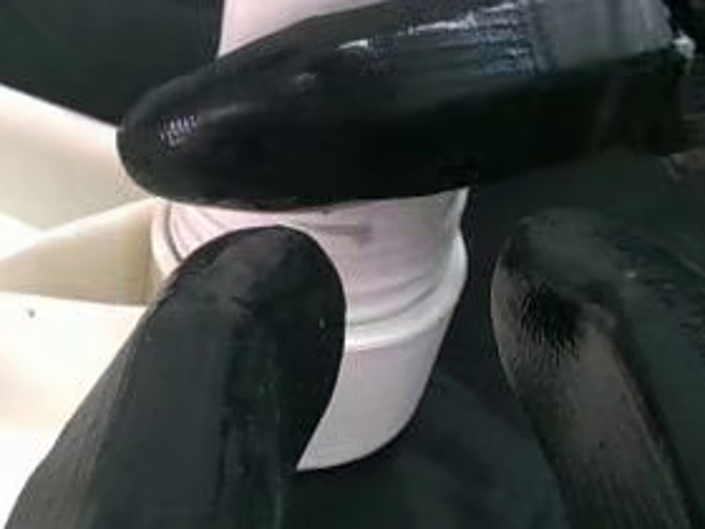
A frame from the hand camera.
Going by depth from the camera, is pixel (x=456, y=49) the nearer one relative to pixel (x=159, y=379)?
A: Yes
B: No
B
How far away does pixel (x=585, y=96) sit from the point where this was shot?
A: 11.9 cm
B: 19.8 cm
A
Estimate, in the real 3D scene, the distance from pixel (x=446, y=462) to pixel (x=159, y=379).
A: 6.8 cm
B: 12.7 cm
B
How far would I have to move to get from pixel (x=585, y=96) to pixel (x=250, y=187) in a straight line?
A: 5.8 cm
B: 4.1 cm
B
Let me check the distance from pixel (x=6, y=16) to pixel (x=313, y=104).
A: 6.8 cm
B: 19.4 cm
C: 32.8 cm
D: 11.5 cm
B
